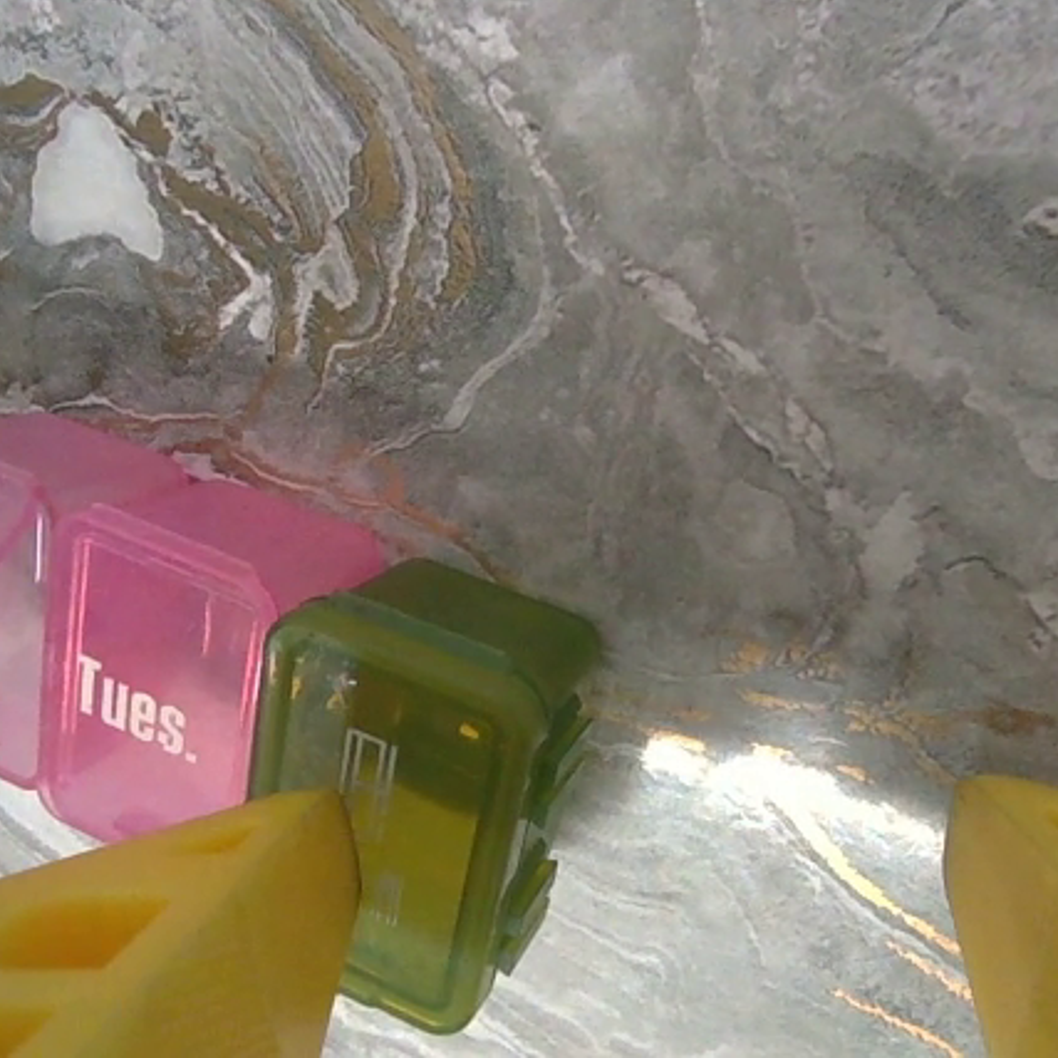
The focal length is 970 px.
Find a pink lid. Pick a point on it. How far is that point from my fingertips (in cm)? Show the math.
Where the fingertips would meet: pixel (651, 830), depth ≈ 9.3 cm
Pink lid: pixel (172, 585), depth ≈ 9.8 cm
Forward = object depth - fingertip depth = 9.8 - 9.3 = 0.5 cm
Right of the fingertips ≈ -4.9 cm
Down from the fingertips ≈ -2.3 cm
Distance = √(forward² + right² + down²) = √(0.5² + (-4.9)² + (-2.3)²) = 5.4 cm
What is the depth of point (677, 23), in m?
0.092
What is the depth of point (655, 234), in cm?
9.7
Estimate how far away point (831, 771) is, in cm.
10.3
